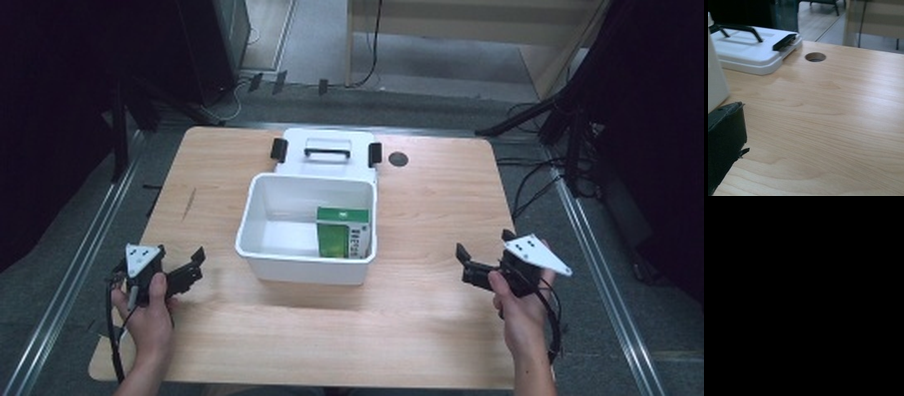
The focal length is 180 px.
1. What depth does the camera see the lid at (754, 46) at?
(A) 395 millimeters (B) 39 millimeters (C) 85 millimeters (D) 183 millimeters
A
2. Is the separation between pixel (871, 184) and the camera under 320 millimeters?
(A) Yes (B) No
A
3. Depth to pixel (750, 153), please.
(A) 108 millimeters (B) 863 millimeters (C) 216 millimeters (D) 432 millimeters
C
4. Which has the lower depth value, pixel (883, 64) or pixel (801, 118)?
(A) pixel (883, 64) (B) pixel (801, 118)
B
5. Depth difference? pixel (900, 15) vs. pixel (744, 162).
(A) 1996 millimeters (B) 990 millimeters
B
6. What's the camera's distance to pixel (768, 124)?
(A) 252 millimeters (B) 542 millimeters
A
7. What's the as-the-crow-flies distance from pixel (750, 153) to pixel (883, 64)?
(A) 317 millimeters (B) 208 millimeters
A
